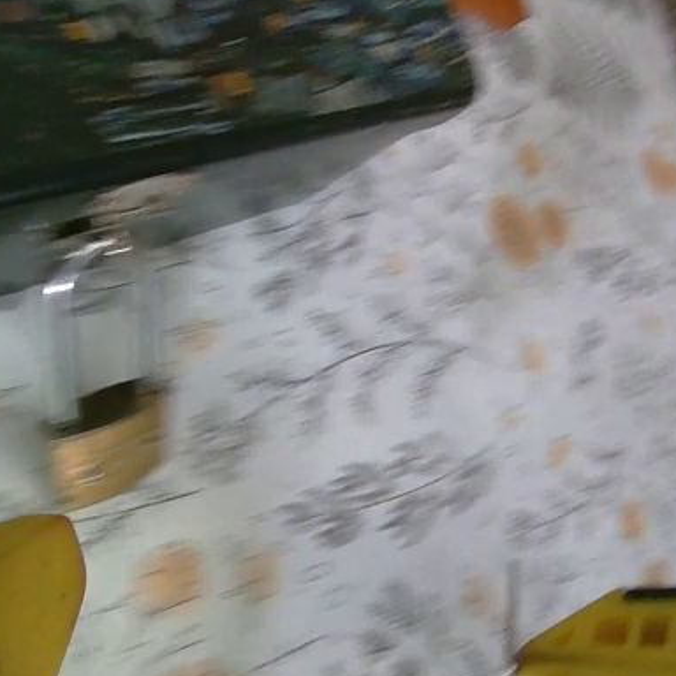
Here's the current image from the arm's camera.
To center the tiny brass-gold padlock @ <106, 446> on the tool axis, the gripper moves 75 mm to the left and 33 mm down.
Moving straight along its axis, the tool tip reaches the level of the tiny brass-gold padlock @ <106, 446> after 62 mm.
